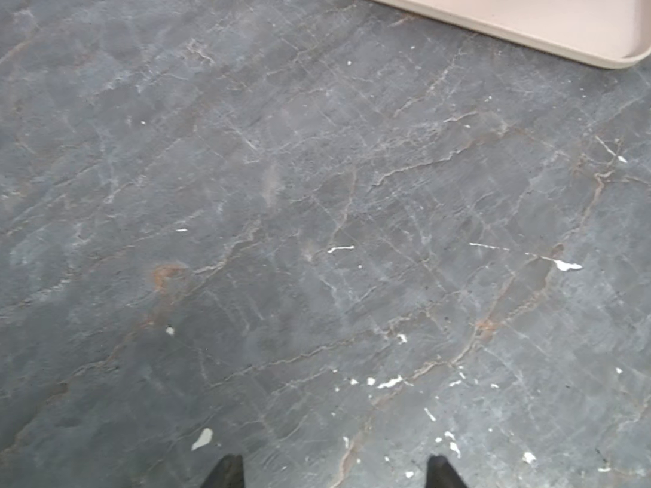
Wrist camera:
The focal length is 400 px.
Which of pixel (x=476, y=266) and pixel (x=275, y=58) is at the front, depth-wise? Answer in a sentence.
Pretty sure it's pixel (x=476, y=266).
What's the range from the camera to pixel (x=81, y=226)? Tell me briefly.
Estimated at 0.230 metres.
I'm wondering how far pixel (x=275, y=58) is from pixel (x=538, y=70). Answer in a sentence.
It's about 0.182 metres.
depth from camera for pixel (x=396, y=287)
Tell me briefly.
About 0.228 metres from the camera.
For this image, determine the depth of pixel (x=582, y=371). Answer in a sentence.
I'd estimate 0.219 metres.
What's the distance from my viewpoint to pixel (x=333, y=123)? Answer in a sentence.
The camera is 0.257 metres from pixel (x=333, y=123).
